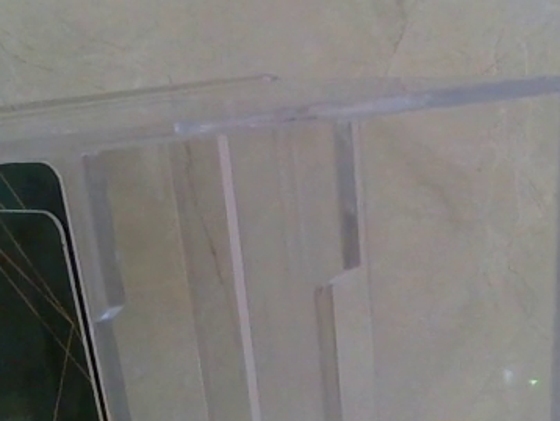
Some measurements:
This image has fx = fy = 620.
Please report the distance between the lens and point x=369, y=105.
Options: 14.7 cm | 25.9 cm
14.7 cm
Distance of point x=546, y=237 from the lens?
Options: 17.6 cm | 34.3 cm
17.6 cm
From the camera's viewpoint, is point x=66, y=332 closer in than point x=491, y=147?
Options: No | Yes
Yes
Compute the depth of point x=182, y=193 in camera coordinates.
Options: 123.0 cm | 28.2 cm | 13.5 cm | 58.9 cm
13.5 cm
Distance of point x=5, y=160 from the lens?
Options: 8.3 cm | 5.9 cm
8.3 cm
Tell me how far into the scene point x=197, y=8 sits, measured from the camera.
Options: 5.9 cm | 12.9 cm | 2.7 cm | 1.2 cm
12.9 cm
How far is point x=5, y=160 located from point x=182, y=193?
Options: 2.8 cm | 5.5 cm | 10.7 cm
5.5 cm
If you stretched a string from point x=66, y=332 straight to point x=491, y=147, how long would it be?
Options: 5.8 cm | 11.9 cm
11.9 cm
